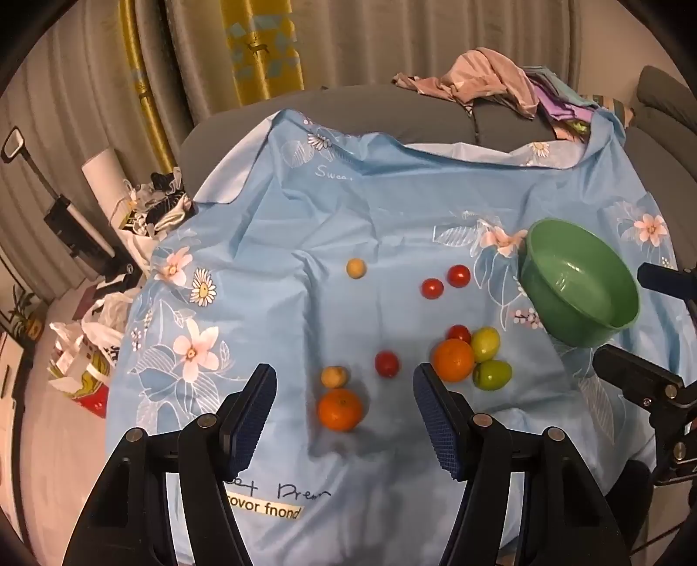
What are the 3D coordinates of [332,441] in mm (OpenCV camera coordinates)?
(-14, 134, 225)

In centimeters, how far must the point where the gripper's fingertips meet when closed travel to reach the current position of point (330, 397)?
12.3

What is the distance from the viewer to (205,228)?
0.488 m

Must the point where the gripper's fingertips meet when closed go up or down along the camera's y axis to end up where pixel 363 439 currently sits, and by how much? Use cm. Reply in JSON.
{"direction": "down", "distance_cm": 10.3}

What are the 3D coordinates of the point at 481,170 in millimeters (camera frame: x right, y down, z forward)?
(335, -318, 555)

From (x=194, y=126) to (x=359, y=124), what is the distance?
72.9 centimetres

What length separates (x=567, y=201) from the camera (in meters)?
0.472

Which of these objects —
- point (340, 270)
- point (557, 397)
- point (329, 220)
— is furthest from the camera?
point (329, 220)

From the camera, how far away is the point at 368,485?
196 mm

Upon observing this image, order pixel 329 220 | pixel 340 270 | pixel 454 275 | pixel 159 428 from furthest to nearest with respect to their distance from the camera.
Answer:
pixel 329 220 > pixel 340 270 > pixel 454 275 > pixel 159 428

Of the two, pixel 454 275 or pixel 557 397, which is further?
pixel 454 275

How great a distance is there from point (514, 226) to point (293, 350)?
0.429 m

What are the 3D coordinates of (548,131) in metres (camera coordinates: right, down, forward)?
(0.571, -0.474, 0.487)

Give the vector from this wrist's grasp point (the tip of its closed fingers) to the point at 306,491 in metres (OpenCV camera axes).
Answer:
(-0.037, 0.142, 0.067)

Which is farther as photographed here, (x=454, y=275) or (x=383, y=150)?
(x=383, y=150)

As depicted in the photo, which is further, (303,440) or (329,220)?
(329,220)

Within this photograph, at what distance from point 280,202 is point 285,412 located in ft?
1.341

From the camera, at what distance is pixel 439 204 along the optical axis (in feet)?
1.546

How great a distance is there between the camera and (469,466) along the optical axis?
0.060m

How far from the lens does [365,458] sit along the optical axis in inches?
7.75

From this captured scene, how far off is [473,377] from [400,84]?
2.322 ft

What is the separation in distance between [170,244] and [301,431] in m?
0.477

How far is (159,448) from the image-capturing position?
0.196 ft

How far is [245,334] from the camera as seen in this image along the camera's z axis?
33.1cm

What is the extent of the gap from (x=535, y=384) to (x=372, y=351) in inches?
7.59

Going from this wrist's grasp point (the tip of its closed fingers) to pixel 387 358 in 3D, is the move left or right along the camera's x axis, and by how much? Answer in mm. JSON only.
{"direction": "right", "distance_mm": 42}

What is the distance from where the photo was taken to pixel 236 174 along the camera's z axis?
21.68 inches
